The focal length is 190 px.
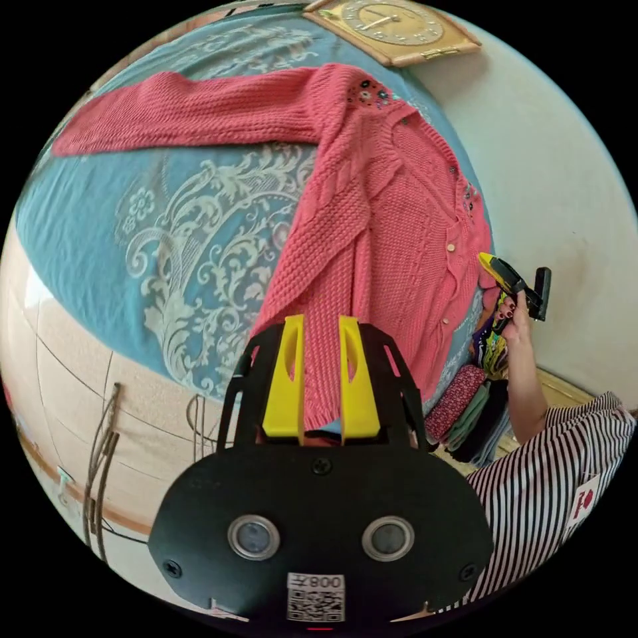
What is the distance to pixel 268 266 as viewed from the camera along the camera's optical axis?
0.24 meters

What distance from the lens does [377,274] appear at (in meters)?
0.32

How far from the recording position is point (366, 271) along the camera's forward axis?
271 millimetres

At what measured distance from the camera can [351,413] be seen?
6.9 cm

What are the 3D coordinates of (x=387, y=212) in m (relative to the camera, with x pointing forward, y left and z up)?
(0.288, -0.117, 0.203)

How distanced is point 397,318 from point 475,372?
641 mm

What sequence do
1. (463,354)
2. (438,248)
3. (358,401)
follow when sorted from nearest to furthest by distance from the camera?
1. (358,401)
2. (438,248)
3. (463,354)

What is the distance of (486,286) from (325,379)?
764mm

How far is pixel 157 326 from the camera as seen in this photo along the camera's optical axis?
18.5cm

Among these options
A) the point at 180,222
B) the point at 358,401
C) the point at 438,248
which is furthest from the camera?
the point at 438,248

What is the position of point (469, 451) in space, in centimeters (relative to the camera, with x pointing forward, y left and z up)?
(52.6, -62.4, -53.3)

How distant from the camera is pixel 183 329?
204mm

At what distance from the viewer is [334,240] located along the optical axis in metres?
0.24

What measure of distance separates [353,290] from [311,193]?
0.15 meters

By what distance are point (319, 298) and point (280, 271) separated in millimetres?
67

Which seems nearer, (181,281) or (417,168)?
(181,281)

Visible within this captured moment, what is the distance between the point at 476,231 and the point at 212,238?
71.6cm

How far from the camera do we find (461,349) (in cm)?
68.2

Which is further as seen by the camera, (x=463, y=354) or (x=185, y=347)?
(x=463, y=354)

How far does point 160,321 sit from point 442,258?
590mm

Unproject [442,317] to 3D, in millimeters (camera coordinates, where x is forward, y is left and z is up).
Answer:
(458, -338, 23)

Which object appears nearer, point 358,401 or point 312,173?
point 358,401

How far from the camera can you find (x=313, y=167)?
220 mm
